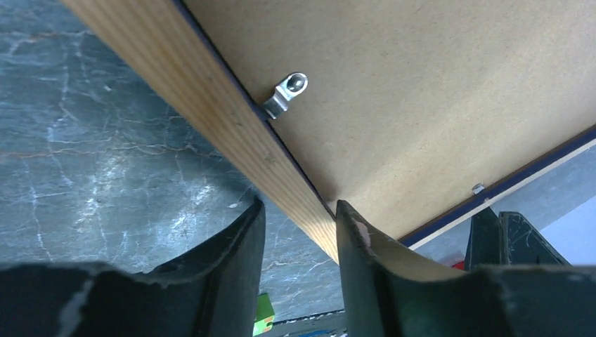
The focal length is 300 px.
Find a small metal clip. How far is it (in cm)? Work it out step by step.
Pixel: (290, 87)
Endpoints: (268, 113), (302, 74)
Size in the image = √((302 − 268)² + (113 − 74)²) = 52 px
Physical size ≈ 1.6 cm
Distance = focal length × physical size / size in the image = 300 × 1.6 / 52 = 9.2 cm
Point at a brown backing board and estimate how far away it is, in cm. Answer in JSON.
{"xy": [450, 91], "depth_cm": 12.7}
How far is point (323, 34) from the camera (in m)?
0.086
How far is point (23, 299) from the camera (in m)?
0.032
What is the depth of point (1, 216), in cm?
9.5
